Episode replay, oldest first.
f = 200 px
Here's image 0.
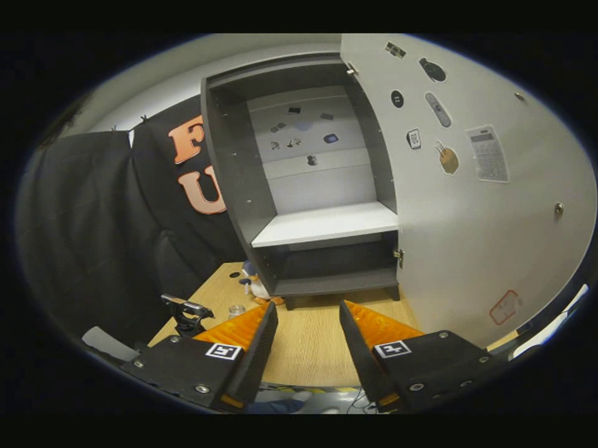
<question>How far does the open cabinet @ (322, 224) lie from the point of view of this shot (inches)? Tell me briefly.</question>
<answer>Roughly 23.5 in from the viewpoint.</answer>
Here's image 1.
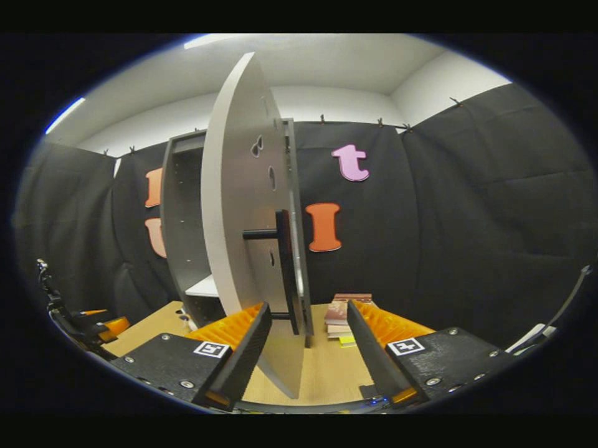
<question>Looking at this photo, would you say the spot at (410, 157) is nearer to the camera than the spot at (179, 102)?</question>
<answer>Yes.</answer>
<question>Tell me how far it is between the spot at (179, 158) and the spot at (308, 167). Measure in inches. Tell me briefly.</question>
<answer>Just about 29.0 in.</answer>
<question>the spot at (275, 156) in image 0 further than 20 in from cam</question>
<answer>Yes.</answer>
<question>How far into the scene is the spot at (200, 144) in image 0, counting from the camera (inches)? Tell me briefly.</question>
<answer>Roughly 36.1 in from the viewpoint.</answer>
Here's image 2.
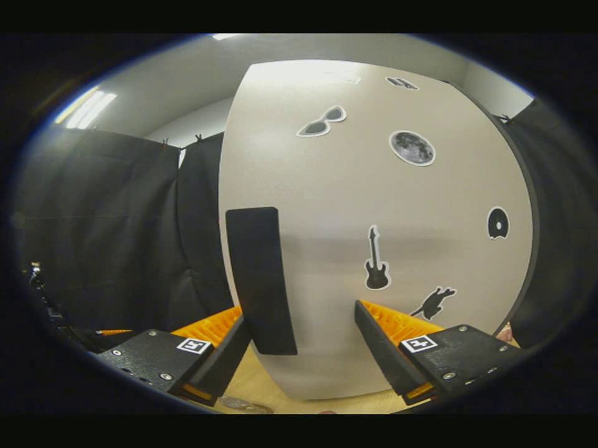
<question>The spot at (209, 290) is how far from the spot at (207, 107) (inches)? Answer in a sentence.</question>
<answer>It's about 57.9 in.</answer>
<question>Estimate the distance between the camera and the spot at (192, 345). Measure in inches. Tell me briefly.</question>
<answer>2.8 in, roughly.</answer>
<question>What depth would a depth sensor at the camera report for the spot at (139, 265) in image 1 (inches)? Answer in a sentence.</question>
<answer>I'd estimate 38.9 in.</answer>
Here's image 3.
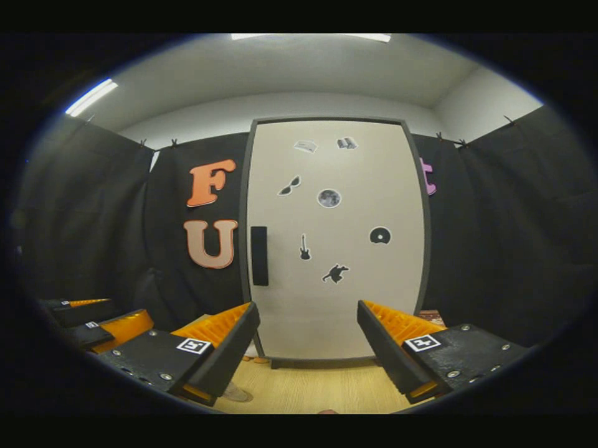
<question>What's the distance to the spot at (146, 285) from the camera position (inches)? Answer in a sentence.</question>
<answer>I'd estimate 34.7 in.</answer>
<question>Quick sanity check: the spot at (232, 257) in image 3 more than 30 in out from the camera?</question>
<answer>Yes.</answer>
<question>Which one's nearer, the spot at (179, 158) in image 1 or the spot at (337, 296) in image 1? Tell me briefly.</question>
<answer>The spot at (179, 158) in image 1, it seems.</answer>
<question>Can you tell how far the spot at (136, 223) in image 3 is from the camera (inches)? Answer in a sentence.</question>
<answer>That's 36.6 in.</answer>
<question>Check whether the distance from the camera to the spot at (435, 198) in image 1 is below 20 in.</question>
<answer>No.</answer>
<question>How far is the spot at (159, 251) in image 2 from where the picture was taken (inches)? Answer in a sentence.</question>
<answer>The camera is 33.2 in from the spot at (159, 251) in image 2.</answer>
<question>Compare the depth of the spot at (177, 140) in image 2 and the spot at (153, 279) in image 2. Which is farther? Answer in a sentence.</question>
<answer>I'd go with the spot at (177, 140) in image 2.</answer>
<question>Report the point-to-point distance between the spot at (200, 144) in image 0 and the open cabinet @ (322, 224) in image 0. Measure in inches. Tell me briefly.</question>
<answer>Straight line: 33.5 in.</answer>
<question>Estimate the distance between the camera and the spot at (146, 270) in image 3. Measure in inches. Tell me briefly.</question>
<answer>Looks like 35.9 in.</answer>
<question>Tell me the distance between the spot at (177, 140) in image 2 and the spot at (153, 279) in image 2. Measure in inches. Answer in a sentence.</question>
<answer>I'd say 41.1 in.</answer>
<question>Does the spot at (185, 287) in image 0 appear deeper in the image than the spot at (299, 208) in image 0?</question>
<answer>Yes.</answer>
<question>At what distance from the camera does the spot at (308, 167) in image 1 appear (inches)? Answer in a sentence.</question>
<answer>I'd estimate 44.4 in.</answer>
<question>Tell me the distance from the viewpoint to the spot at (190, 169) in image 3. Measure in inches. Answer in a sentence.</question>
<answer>It's roughly 42.5 in from the lens.</answer>
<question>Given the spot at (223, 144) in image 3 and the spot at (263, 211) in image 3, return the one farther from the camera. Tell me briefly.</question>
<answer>Probably the spot at (223, 144) in image 3.</answer>
